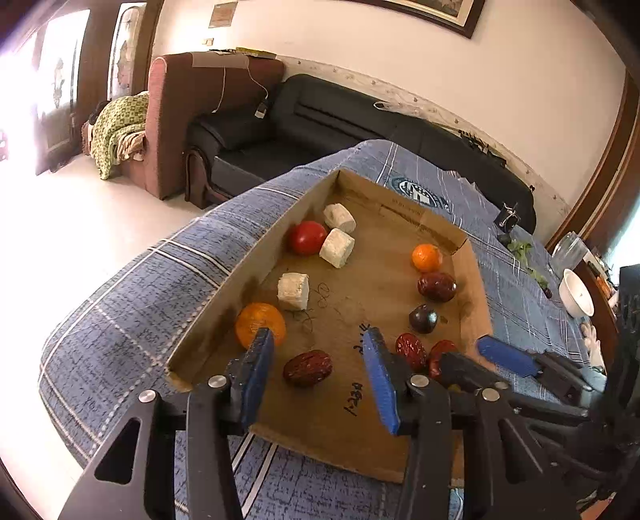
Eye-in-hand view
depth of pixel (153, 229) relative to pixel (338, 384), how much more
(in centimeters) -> 99.7
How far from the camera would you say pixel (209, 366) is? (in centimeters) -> 13.2
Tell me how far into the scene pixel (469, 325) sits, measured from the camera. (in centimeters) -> 21.2
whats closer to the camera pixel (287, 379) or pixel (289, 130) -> pixel (287, 379)
